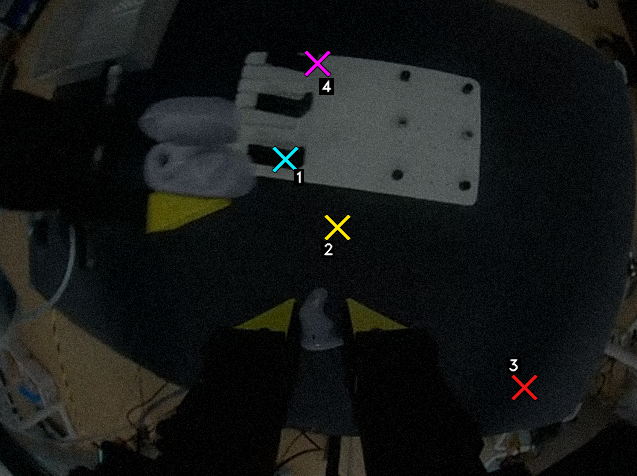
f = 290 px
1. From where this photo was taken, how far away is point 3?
about 12.3 inches
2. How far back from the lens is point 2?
about 12.5 inches
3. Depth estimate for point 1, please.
about 11.2 inches
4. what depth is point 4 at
about 11.6 inches
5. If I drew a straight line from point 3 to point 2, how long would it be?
about 15.1 inches
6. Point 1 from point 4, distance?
about 5.1 inches
